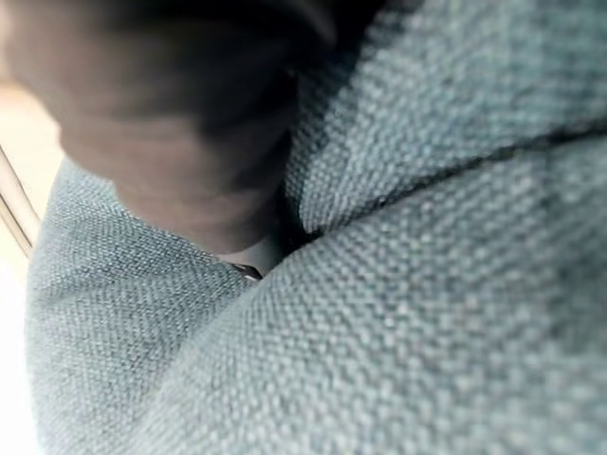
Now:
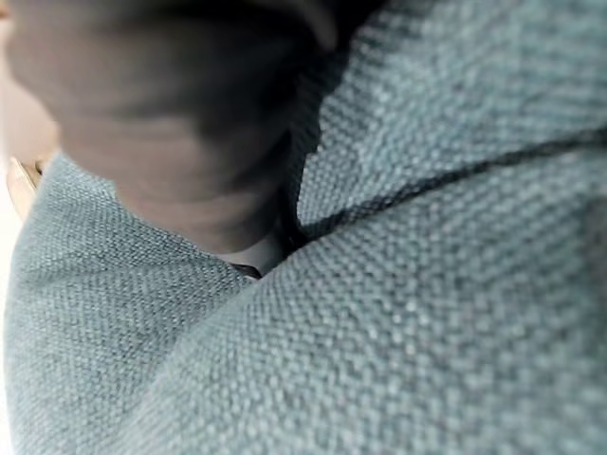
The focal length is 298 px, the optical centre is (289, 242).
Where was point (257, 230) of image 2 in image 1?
on the gripper
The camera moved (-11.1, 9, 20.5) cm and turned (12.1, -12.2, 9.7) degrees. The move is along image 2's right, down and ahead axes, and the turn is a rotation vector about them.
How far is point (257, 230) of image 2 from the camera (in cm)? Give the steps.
Match in image 1: it moves with the camera, so can't triangulate
Estimated depth ~ 7.5 cm
